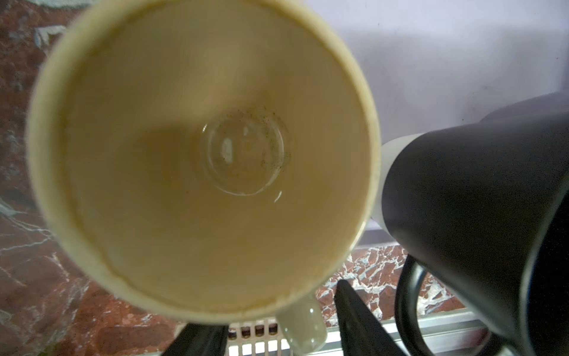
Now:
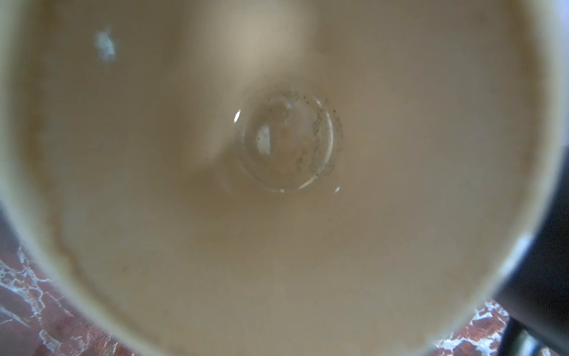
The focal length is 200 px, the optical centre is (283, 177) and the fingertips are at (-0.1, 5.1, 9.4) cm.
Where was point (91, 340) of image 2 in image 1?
[46, 309]
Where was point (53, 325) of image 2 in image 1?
[2, 296]
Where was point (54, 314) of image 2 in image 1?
[3, 285]
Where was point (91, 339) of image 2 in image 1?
[47, 308]
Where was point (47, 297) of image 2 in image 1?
out of view
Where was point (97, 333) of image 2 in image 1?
[54, 302]
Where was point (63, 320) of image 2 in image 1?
[14, 290]
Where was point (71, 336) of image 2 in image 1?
[24, 307]
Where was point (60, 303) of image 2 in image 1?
[10, 274]
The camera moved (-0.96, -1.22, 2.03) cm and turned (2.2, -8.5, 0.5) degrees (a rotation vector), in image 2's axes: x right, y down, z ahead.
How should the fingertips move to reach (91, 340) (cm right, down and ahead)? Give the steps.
Match in image 1: (46, 309)
Lens distortion: small
Without the rotation = (46, 309) rotated by (-2.2, 8.5, -0.5) degrees = (104, 302)
Disparity in y = 302 − 340 = -38 px
Pixels from centre = 302 − 177 = 125 px
Depth = (focal length × move down − pixels from centre × move ahead) / disparity = (200 × (-1.22) − 125 × 2.03) / (-38) = (-244 − 253.75) / (-38) = -497.75 / (-38) = 13.1 cm
Right of the camera ≈ -12.7 cm
Down from the camera ≈ 10.0 cm
From the fingertips = (right, down, depth) − fingertips = (-12.7, 10.0, 13.1) − (-0.1, 5.1, 9.4) = (-12.6, 4.9, 3.7) cm
Between the fingers? no
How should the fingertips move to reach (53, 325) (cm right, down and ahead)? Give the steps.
Match in image 1: (2, 296)
Lens distortion: small
Without the rotation = (2, 296) rotated by (-2.2, 8.5, -0.5) degrees = (72, 288)
Disparity in y = 288 − 325 = -37 px
Pixels from centre = 288 − 177 = 111 px
Depth = (focal length × move down − pixels from centre × move ahead) / disparity = (200 × (-1.22) − 111 × 2.03) / (-37) = (-244 − 225.33) / (-37) = -469.33 / (-37) = 12.7 cm
Right of the camera ≈ -14.7 cm
Down from the camera ≈ 8.8 cm
From the fingertips = (right, down, depth) − fingertips = (-14.7, 8.8, 12.7) − (-0.1, 5.1, 9.4) = (-14.6, 3.7, 3.3) cm
Between the fingers? no
